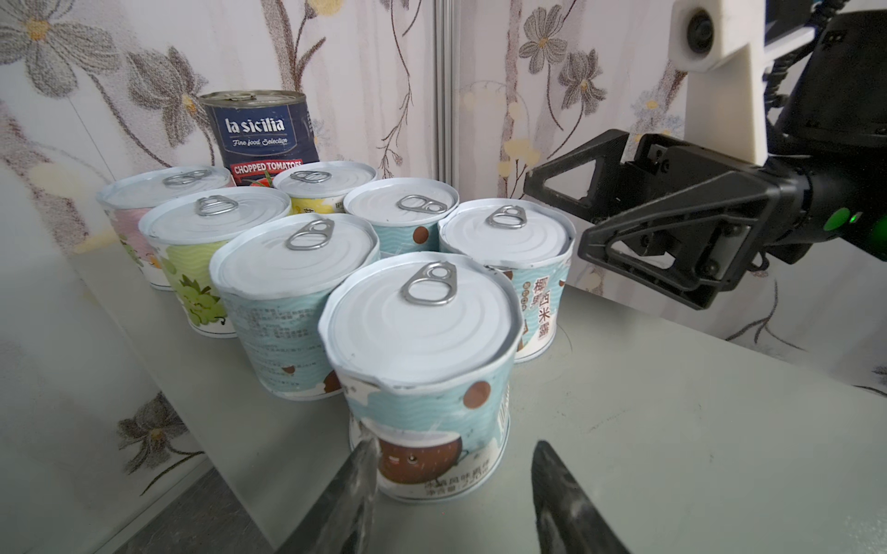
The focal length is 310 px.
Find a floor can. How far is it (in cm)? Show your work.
Location: (423, 366)
Edge pixels: (346, 398), (515, 350)
Apparent size = sqrt((515 - 346)^2 + (398 - 350)^2) = 176 px
Actual size ≈ 5.5 cm
Depth = focal length * actual size / apparent size = 310 * 5.5 / 176 = 9.7 cm
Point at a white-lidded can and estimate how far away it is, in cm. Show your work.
Location: (515, 235)
Edge pixels: (481, 199), (557, 311)
Apparent size = sqrt((557 - 481)^2 + (311 - 199)^2) = 135 px
Actual size ≈ 7.7 cm
Depth = focal length * actual size / apparent size = 310 * 7.7 / 135 = 17.7 cm
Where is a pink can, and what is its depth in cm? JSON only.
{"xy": [127, 199], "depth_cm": 19.5}
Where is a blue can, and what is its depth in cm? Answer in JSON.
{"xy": [260, 122], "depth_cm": 22.6}
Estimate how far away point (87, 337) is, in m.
0.35
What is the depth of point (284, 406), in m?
0.15
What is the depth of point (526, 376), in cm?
16.5
